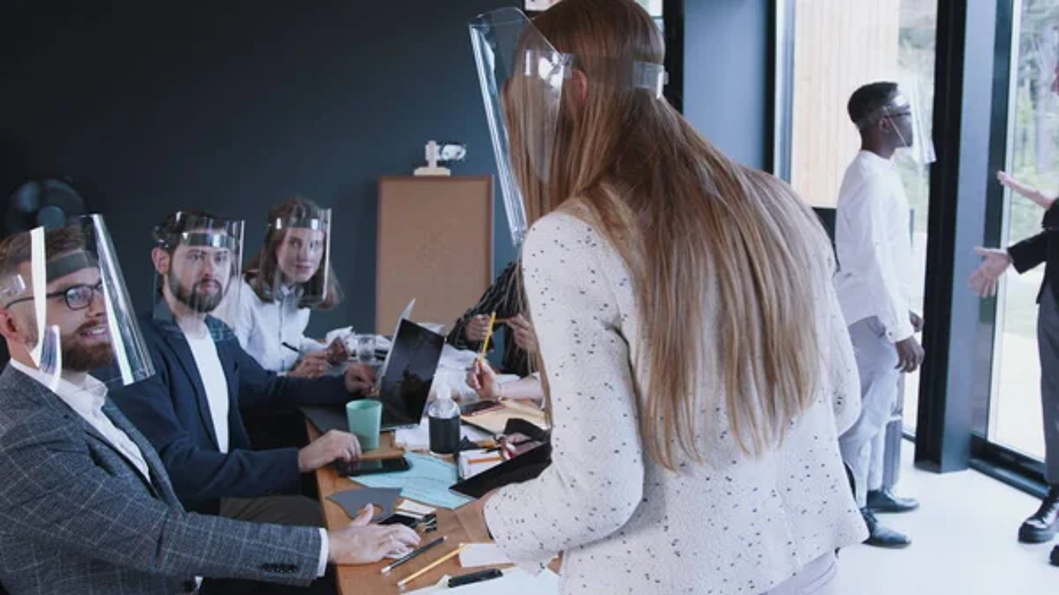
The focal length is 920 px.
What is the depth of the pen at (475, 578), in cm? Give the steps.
Opposite edges: (447, 584), (502, 571)
Real size parallel to the image plane ≈ 8.8 cm
Size in pixels = √((502 − 447)² + (584 − 571)²) = 57 px
Depth = focal length × real size / size in pixels = 920 × 8.8 / 57 = 142.0 cm
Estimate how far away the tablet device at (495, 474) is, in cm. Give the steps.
Opposite edges: (452, 490), (551, 446)
Real size parallel to the image plane ≈ 21.5 cm
Size in pixels = √((551 − 452)² + (490 − 446)²) = 108 px
Depth = focal length × real size / size in pixels = 920 × 21.5 / 108 = 183.1 cm
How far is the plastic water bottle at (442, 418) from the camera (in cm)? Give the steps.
Opposite edges: (443, 382), (445, 454)
Real size parallel to the image plane ≈ 16.3 cm
Size in pixels = √((445 − 443)² + (454 − 382)²) = 72 px
Depth = focal length × real size / size in pixels = 920 × 16.3 / 72 = 208.3 cm
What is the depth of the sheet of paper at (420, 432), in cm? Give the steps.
Opposite edges: (397, 445), (483, 431)
Real size parallel to the image plane ≈ 20.8 cm
Size in pixels = √((483 − 397)² + (445 − 431)²) = 87 px
Depth = focal length × real size / size in pixels = 920 × 20.8 / 87 = 220.0 cm
